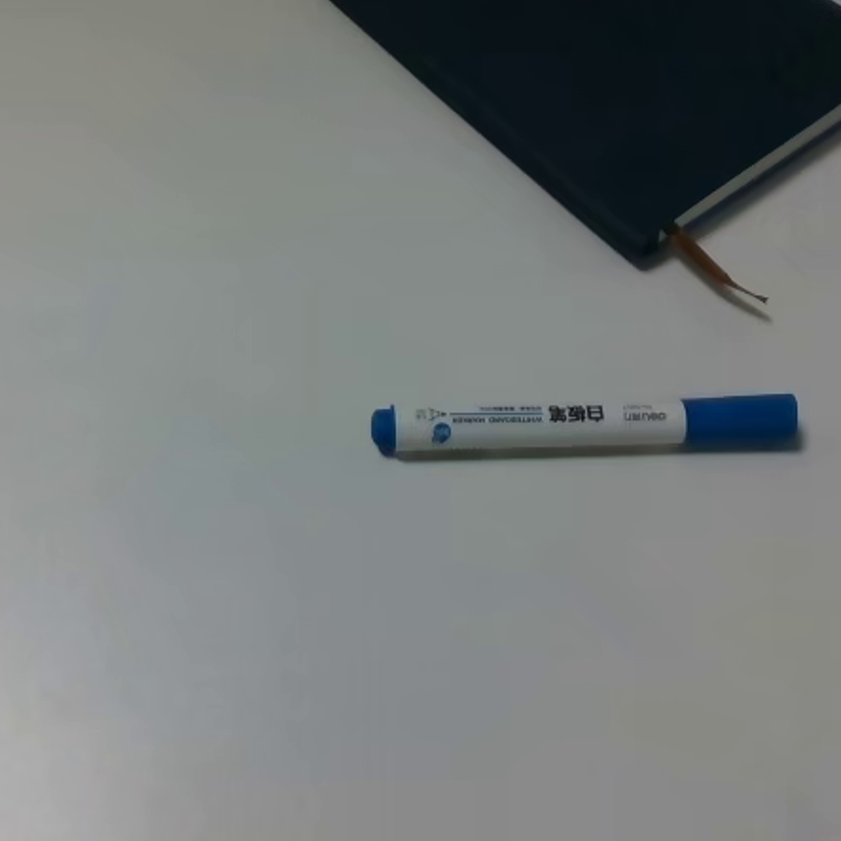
Query: Should a planner that only sees the left half of the picture be able to grasp the notebook near (646, 72)?
Result: No
Query: Were the photo reflected across its vertical midline, where would the notebook near (646, 72) end up, right or left?
Result: Left
